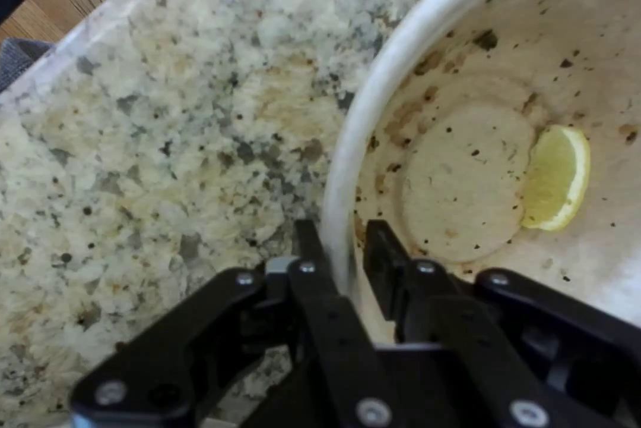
[request] The lemon wedge at pixel (558,179): how long? Measure in mm.
[reply] 47
